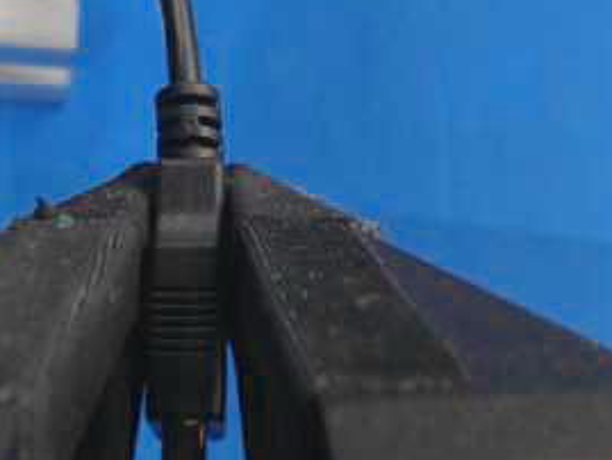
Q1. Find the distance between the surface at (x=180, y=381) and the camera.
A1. 14.6 centimeters

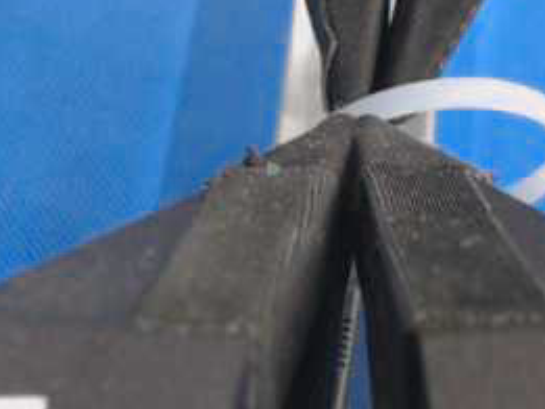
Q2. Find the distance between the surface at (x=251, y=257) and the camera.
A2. 9.5 centimeters

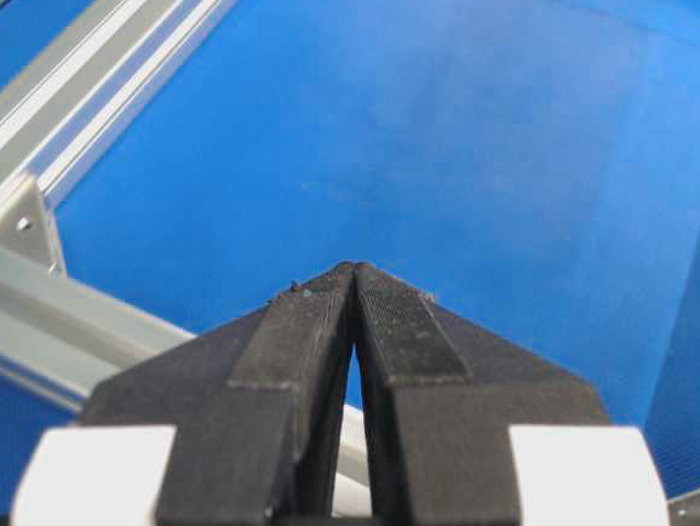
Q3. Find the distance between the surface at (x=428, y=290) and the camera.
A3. 26.1 centimeters

